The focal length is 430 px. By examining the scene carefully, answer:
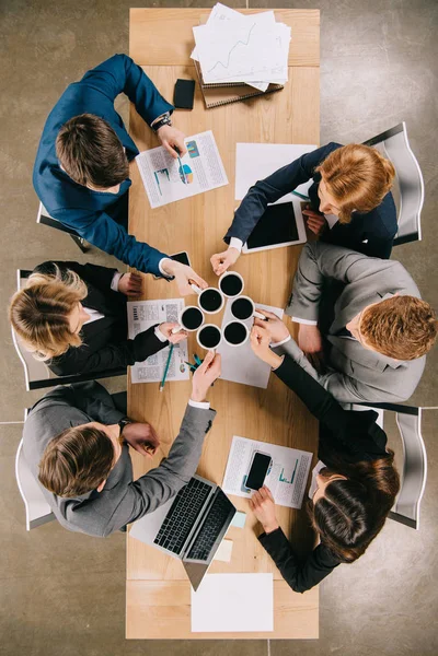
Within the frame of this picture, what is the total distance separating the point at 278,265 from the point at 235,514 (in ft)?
3.20

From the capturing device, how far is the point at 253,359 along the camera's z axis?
1.65 metres

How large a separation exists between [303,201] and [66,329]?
1.05 metres

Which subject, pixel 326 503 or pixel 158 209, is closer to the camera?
pixel 326 503

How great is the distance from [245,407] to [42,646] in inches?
76.8

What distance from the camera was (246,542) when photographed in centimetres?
161

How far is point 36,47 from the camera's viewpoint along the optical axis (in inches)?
101

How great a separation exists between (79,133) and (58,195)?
257mm

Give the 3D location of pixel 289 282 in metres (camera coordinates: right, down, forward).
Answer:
(0.28, -0.18, 1.70)

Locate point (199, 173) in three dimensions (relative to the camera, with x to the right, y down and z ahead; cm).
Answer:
(-8, -62, 171)

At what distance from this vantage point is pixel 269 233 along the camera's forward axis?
1.72 metres

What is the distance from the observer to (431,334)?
4.35ft

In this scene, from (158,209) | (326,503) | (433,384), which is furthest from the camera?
(433,384)

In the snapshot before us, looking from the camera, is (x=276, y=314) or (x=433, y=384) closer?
(x=276, y=314)

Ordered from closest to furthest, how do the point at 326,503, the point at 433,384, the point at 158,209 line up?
1. the point at 326,503
2. the point at 158,209
3. the point at 433,384

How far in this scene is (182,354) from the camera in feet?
5.43

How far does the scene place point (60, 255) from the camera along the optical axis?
252 centimetres

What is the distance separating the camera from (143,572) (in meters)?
1.59

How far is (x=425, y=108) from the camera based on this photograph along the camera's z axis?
8.58 ft

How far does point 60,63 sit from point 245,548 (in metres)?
2.80

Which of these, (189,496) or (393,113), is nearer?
(189,496)

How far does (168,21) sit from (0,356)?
6.28 feet

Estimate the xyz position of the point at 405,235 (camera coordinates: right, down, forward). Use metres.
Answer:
(0.74, -0.36, 1.69)
